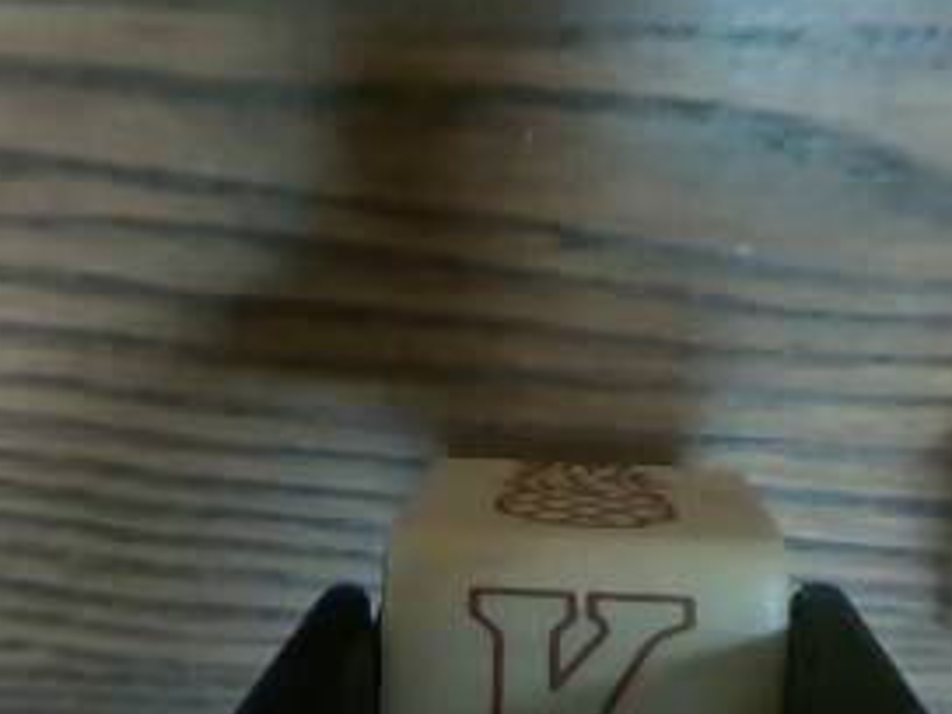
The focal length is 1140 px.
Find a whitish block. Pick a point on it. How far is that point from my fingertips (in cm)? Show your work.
Where the fingertips would meet: pixel (552, 657), depth ≈ 9.5 cm
Whitish block: pixel (586, 579), depth ≈ 8.6 cm
Forward = object depth - fingertip depth = 8.6 - 9.5 = -0.9 cm
Right of the fingertips ≈ 0.3 cm
Down from the fingertips ≈ -0.9 cm
Total distance = √(forward² + right² + down²) = √((-0.9)² + 0.3² + (-0.9)²) = 1.3 cm
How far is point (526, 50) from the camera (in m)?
0.12
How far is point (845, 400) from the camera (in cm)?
12.5
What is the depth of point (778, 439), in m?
0.13
